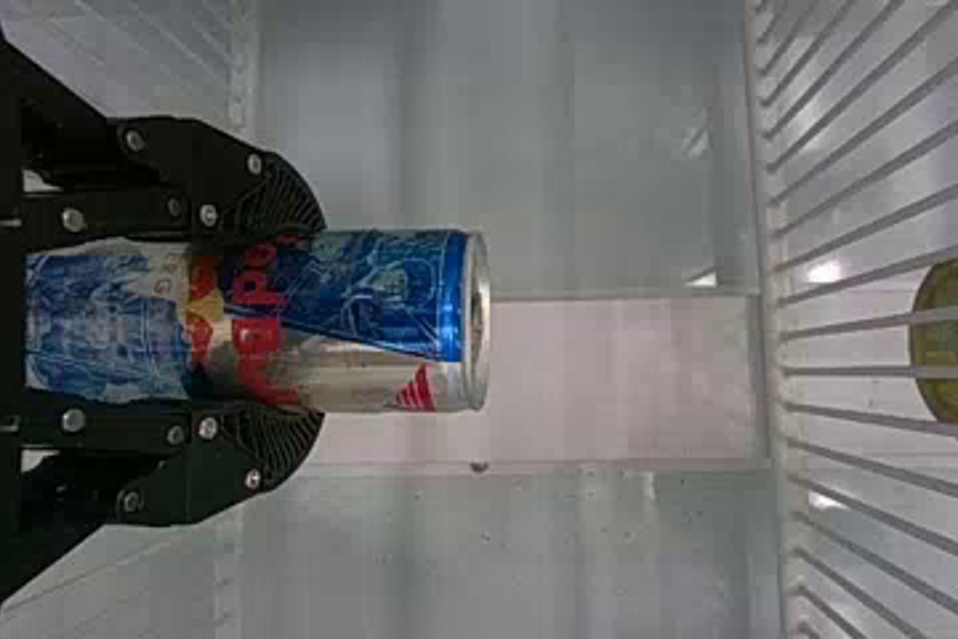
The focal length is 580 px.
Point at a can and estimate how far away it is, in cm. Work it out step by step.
Position in the image: (328, 323)
Edges: (258, 246), (258, 398)
Apparent size = 398 - 246 = 152 px
Physical size ≈ 4.1 cm
Depth = focal length × physical size / apparent size = 580 × 4.1 / 152 = 15.6 cm
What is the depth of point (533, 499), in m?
0.303
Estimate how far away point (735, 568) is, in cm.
29.3
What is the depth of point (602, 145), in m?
0.316
